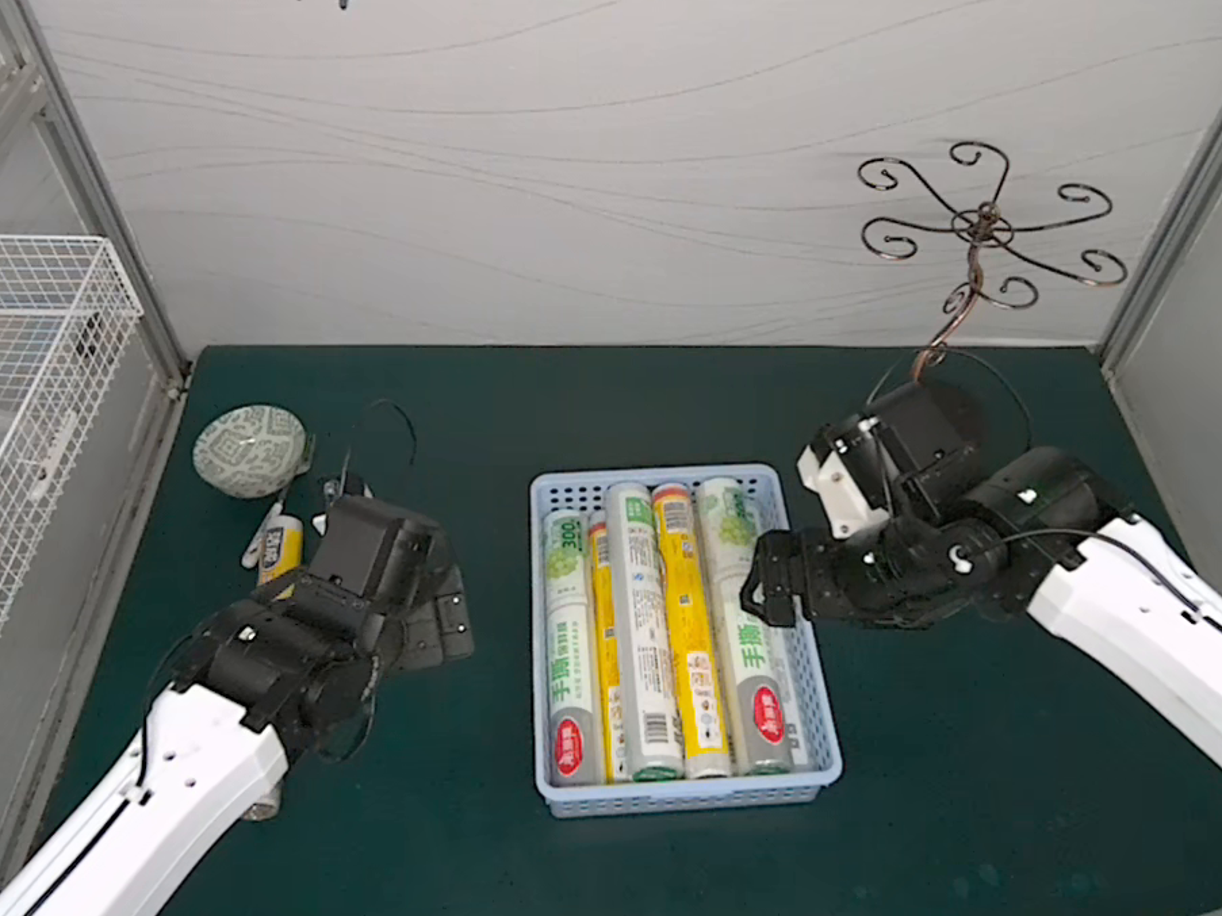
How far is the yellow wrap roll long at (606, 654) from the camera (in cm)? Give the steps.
Real size ≈ 26.4 cm
Endpoints: (597, 522), (614, 785)
Size in pixels = √((614 - 597)² + (785 - 522)²) = 264 px
Focal length ≈ 990 px
Depth = focal length × real size / size in pixels = 990 × 26.4 / 264 = 99.0 cm
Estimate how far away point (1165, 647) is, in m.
0.48
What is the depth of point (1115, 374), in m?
1.28
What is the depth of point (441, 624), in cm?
72.0
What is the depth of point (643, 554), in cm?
95.8
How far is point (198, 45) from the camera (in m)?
0.94
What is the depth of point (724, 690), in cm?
87.6
